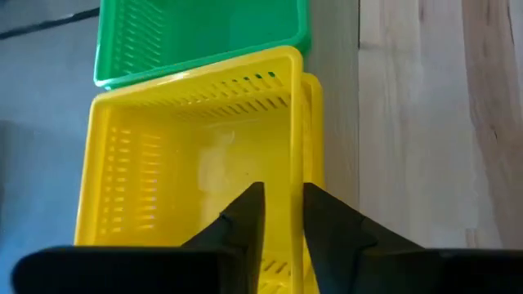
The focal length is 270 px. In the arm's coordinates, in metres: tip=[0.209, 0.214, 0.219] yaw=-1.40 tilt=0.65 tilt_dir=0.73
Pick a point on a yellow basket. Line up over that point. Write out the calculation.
Yellow basket: pixel (211, 129)
Where the gripper would land: (344, 198)
Offset right in the image ≈ -0.087 m
Offset up in the image ≈ 0.056 m
Image right, in the arm's axes = (cos(yaw), sin(yaw)) = (cos(-1.40), sin(-1.40)) = (0.170, -0.985)
Image up, in the arm's axes = (-sin(yaw), cos(yaw)) = (0.985, 0.170)
Move = offset right × image right + offset up × image up = -0.087 × (0.170, -0.985) + 0.056 × (0.985, 0.170) = (0.040, 0.095) m
New position = tip + move = (0.209, 0.214) + (0.040, 0.095) = (0.249, 0.309) m
Length of the move = √(0.040² + 0.095²) = 0.103 m
Already lined up (within 0.02 m)? 0.103 ≥ 0.02, so no
